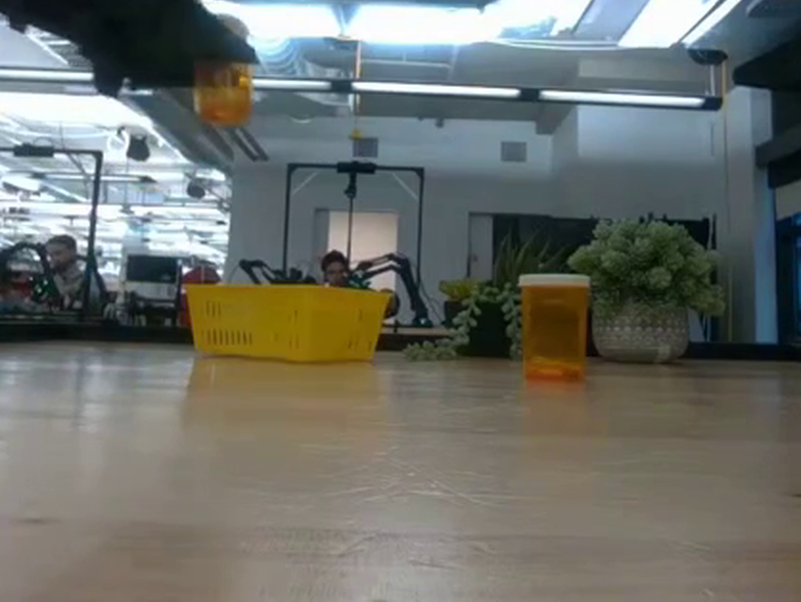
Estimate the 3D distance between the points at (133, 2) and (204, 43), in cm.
7.3
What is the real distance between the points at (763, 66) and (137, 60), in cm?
44.2
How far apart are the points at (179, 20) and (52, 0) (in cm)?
7.2
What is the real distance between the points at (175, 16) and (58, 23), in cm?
7.1
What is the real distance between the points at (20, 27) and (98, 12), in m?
0.09
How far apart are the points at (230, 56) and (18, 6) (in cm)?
12.5
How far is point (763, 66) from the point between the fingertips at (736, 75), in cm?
1.9
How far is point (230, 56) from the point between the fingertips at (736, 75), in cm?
35.8
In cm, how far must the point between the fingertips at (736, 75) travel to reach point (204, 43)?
37.3
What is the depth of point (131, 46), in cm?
44.6
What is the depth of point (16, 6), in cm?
37.7
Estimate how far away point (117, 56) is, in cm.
44.3
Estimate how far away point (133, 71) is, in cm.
44.4
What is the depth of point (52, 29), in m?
0.40
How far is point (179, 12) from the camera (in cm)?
40.2
